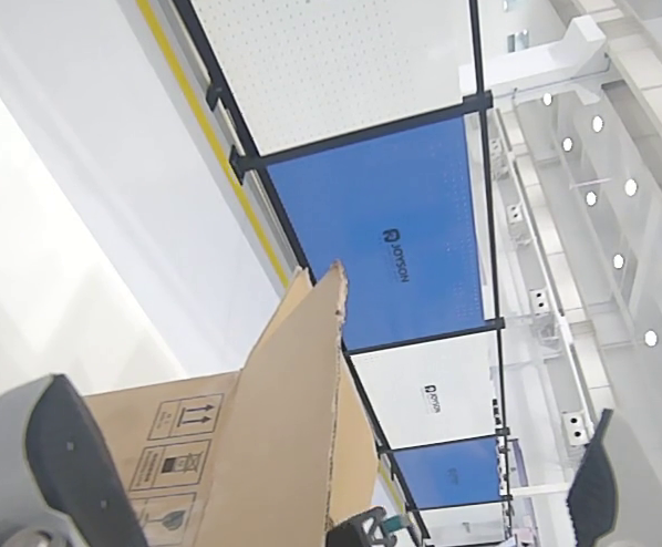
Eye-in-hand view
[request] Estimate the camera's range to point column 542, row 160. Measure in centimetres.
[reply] 839.3
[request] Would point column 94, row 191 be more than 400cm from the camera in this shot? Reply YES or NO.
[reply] NO
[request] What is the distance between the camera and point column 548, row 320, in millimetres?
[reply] 7144
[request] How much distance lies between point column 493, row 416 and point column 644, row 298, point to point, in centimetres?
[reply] 410.6
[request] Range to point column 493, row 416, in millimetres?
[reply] 3946
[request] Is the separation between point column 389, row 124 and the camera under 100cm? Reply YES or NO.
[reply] NO
